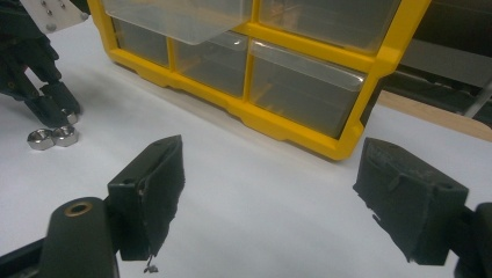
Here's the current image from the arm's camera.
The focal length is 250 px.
Operator: How far off is the steel nut at pixel [65, 136] from whoever took this picture?
A) 263 mm B) 176 mm
Robot: A) 263 mm
Operator: Along the viewing direction, how far away is the organizer at pixel [289, 67]?
A) 244 mm B) 443 mm
Robot: A) 244 mm
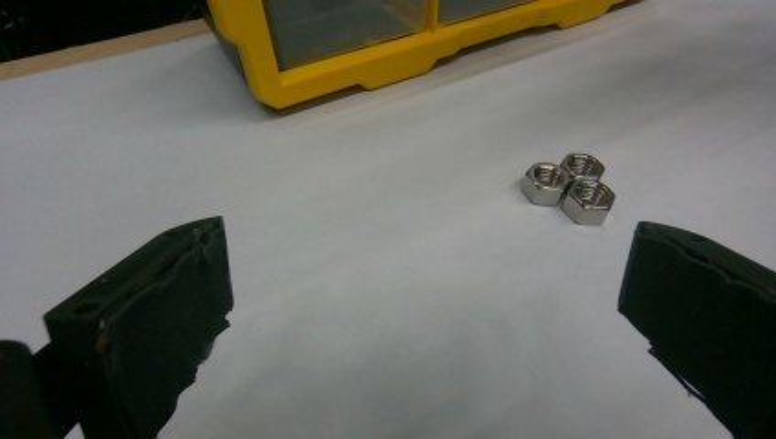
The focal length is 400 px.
Operator: How far off is the silver hex nut at pixel [582, 167] from whoever took this picture?
A) 112 mm B) 384 mm C) 207 mm
Robot: C) 207 mm
Operator: Along the viewing direction, how far away is the steel nut at pixel [586, 205]?
A) 825 mm B) 189 mm C) 505 mm D) 309 mm
Robot: B) 189 mm
